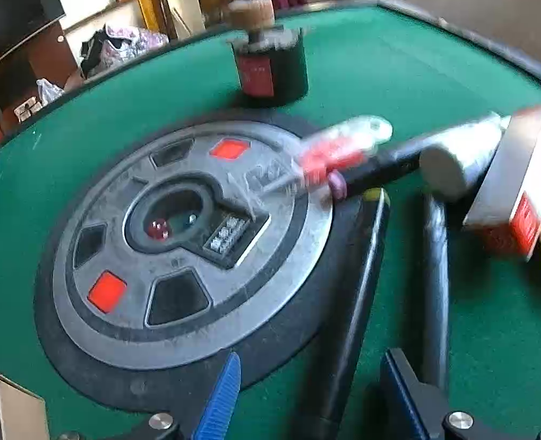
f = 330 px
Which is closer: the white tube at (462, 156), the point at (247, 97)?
The white tube at (462, 156).
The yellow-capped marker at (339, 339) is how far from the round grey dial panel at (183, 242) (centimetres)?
Around 10.2 cm.
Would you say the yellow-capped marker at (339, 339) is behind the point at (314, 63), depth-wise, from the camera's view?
No.
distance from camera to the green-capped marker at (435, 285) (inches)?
Around 4.9 in.
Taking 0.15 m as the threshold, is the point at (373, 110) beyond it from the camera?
Yes.
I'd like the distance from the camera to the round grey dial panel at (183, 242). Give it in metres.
Around 0.178 m.
